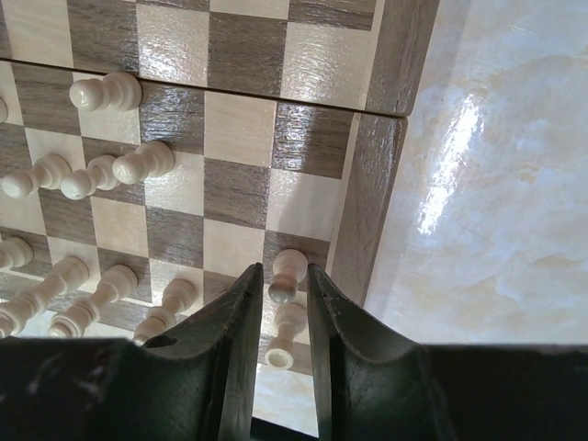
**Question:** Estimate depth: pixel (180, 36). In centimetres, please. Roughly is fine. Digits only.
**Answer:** 14

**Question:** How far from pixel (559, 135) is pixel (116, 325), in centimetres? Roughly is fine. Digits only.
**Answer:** 25

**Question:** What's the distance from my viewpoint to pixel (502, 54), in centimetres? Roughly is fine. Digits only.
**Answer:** 15

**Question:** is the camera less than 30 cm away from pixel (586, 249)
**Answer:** Yep.

